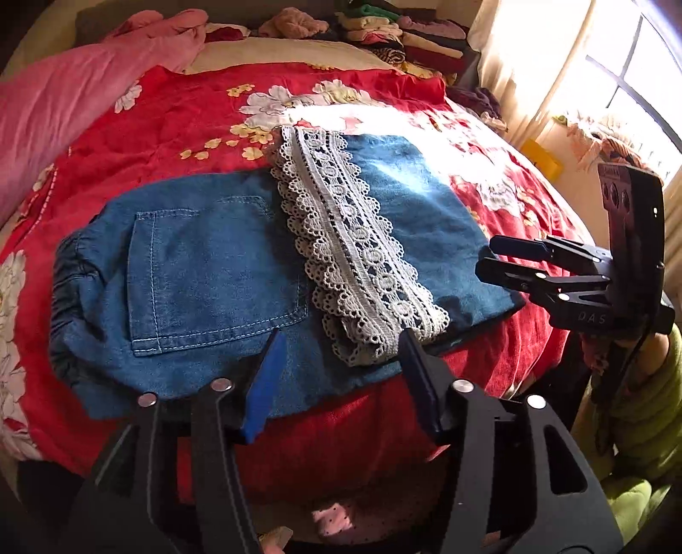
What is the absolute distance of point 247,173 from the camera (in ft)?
0.647

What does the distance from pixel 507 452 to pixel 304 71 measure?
64.3 centimetres

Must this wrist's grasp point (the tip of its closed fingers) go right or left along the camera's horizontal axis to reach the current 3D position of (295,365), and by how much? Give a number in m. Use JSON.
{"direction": "left", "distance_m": 0.024}

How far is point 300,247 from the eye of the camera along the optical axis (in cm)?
17.3

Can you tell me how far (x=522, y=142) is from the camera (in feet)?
4.241

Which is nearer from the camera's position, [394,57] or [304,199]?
[304,199]

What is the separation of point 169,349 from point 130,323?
0.077 feet

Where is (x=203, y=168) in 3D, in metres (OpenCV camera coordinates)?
(-0.134, -0.102, 0.219)

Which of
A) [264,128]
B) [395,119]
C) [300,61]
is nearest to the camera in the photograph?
[264,128]

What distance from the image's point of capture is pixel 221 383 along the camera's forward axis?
0.074 meters

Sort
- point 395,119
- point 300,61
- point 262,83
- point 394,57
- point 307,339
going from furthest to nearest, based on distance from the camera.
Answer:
1. point 394,57
2. point 300,61
3. point 395,119
4. point 262,83
5. point 307,339

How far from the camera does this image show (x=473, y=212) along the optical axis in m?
0.272

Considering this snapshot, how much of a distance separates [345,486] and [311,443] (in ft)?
0.191

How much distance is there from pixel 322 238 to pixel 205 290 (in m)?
0.081

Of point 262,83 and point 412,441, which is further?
point 262,83

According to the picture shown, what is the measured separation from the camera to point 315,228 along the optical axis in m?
0.170

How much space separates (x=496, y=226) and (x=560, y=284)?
0.169 metres

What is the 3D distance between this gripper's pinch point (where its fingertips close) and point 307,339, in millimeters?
25

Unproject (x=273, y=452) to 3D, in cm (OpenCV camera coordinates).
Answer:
(-4.0, 10.9, 12.8)

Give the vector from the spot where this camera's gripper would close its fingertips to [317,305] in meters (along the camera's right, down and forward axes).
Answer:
(-0.014, -0.014, 0.027)

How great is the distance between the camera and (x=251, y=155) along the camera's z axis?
0.792 feet

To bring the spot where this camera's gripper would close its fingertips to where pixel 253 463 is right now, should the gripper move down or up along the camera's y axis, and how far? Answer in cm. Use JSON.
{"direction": "down", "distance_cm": 8.3}

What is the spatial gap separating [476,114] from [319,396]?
1.774 metres

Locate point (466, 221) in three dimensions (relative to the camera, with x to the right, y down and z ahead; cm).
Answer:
(12.3, -4.9, 23.2)

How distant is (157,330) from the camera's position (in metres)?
0.098

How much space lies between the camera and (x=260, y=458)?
12.5 cm

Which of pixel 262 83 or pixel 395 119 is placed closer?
pixel 262 83
